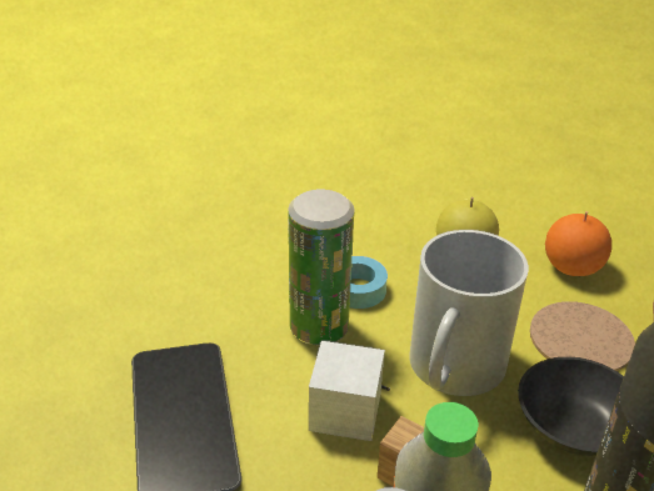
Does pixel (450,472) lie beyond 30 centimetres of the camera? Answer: yes
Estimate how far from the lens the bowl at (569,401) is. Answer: 67.8 centimetres
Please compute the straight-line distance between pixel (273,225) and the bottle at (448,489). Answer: 44.0 centimetres
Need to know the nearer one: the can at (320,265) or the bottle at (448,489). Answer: the bottle
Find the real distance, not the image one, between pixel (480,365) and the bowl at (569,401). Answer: 8.2 centimetres
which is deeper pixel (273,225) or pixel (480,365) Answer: pixel (273,225)
